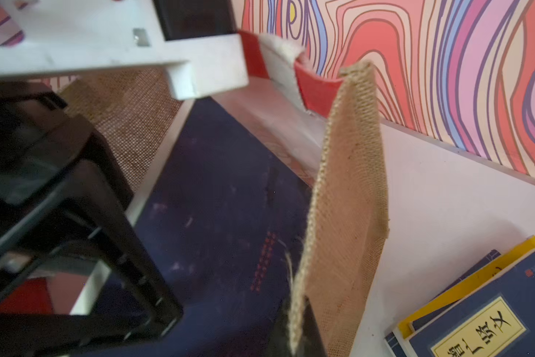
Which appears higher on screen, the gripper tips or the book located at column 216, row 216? The book located at column 216, row 216 is higher in the image.
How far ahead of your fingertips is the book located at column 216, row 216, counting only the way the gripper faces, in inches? 3.1 in or so.
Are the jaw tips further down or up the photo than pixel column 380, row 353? The jaw tips are further up in the photo.
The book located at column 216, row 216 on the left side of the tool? Yes
